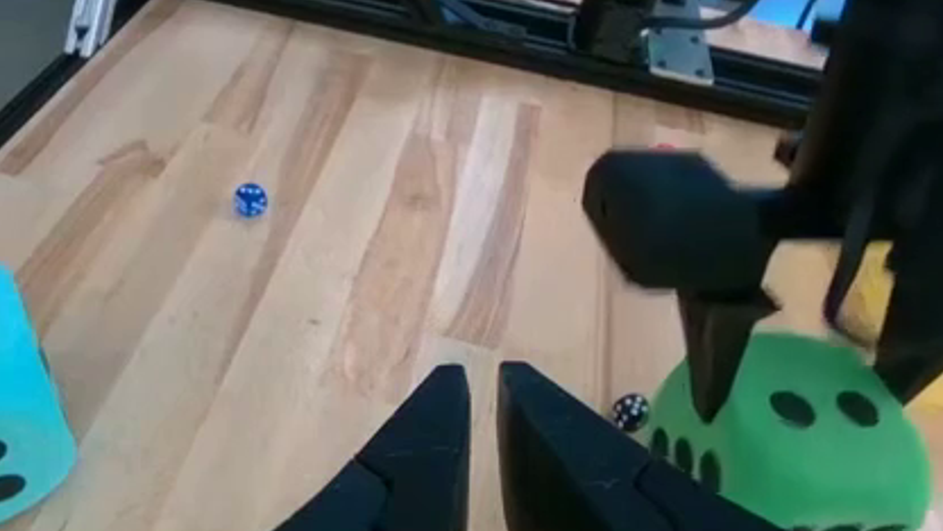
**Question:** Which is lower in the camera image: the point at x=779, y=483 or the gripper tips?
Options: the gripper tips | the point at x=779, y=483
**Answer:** the point at x=779, y=483

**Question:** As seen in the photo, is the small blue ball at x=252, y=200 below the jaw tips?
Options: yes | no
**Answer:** no

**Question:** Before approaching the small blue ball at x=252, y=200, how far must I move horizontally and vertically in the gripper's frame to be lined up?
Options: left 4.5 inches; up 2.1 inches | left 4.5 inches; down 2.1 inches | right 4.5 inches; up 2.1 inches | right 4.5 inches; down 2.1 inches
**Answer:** left 4.5 inches; down 2.1 inches

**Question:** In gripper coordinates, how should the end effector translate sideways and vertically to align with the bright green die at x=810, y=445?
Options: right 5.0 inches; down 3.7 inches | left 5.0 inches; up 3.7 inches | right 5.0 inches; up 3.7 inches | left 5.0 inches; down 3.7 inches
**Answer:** right 5.0 inches; down 3.7 inches

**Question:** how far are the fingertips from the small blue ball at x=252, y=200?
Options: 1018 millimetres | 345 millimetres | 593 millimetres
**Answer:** 345 millimetres

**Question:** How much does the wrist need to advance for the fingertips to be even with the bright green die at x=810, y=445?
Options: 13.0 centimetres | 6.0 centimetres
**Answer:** 13.0 centimetres

